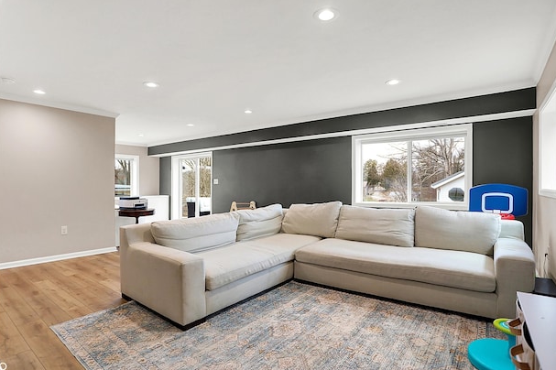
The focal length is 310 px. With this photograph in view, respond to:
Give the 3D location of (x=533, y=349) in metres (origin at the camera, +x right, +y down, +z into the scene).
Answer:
(0.85, 0.55, 1.03)

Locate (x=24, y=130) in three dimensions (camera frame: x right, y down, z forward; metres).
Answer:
(-3.46, -0.74, 4.12)

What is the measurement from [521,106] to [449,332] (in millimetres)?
2848

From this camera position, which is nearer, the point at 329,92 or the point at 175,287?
the point at 175,287

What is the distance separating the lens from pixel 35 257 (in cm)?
424

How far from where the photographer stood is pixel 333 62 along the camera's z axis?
9.78 ft

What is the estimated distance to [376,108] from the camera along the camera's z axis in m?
4.61

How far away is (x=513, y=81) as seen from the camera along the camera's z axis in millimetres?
3506

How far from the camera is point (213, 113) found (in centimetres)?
500

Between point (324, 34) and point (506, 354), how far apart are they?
2.51 metres

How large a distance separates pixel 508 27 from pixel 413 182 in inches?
106

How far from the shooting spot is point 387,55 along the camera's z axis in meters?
2.81

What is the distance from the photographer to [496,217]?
3132 millimetres

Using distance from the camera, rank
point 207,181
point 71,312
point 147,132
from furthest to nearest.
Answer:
point 207,181 > point 147,132 > point 71,312

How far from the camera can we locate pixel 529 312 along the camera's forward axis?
4.12 ft

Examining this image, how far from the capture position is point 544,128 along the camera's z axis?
312 cm

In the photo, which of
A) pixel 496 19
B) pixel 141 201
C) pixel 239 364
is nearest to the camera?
pixel 239 364

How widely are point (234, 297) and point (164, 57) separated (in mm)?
2271

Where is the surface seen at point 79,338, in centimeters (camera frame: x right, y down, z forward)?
(-143, 111, 219)

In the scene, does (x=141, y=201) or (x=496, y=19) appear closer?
(x=496, y=19)

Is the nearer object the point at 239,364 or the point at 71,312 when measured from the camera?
the point at 239,364

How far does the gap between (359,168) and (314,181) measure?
852mm

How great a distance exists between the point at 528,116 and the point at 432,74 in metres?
1.49
